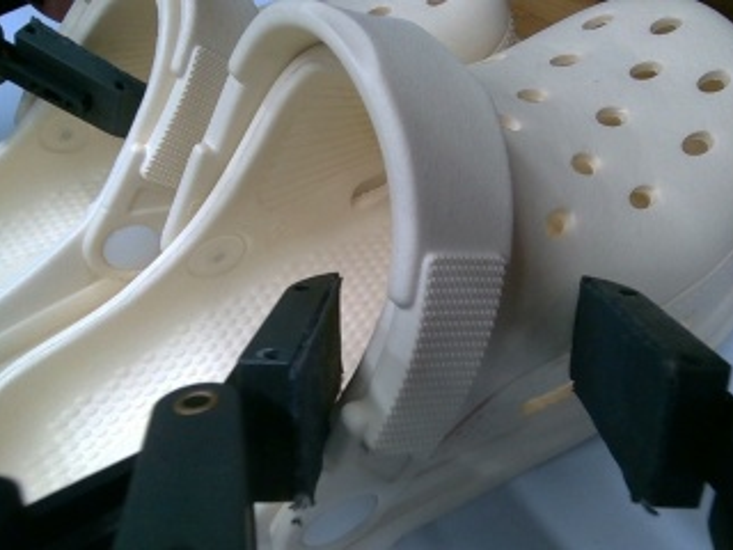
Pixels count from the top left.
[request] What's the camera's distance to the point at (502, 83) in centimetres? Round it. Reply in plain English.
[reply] I'd say 13 cm.
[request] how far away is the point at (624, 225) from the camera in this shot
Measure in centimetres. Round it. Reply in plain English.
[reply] Somewhere near 11 cm.
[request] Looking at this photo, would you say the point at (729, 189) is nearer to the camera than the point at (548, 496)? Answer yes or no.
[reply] yes
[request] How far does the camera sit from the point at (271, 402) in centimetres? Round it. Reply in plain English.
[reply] 7 cm from the camera.
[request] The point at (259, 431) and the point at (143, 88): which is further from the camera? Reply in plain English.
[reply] That's the point at (143, 88).
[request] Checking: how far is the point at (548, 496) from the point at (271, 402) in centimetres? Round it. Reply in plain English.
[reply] Close to 10 cm.
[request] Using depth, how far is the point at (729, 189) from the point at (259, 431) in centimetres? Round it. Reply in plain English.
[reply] Just about 12 cm.
